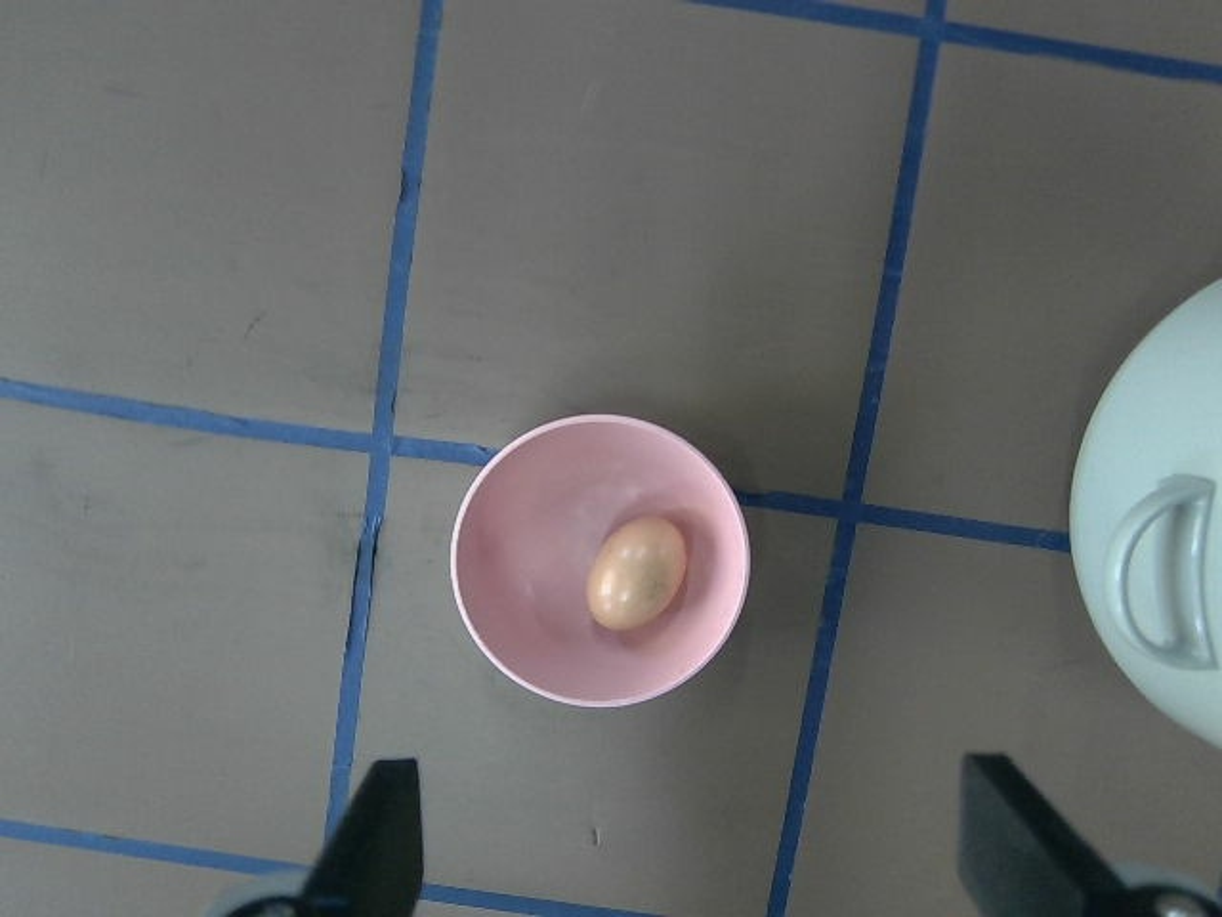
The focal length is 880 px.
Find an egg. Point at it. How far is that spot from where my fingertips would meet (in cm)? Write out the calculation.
Where the fingertips would meet: at (684, 778), depth: about 16.0 cm
Egg: at (638, 572), depth: about 41.4 cm
Forward = object depth - fingertip depth = 41.4 - 16.0 = 25.4 cm
Right of the fingertips: about -0.3 cm
Down from the fingertips: about -0.5 cm
Distance = sqrt(forward^2 + right^2 + down^2) = sqrt(25.4^2 + (-0.3)^2 + (-0.5)^2) = 25.4 cm
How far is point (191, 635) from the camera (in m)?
0.458
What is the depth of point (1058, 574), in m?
0.453
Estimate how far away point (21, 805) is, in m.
0.469
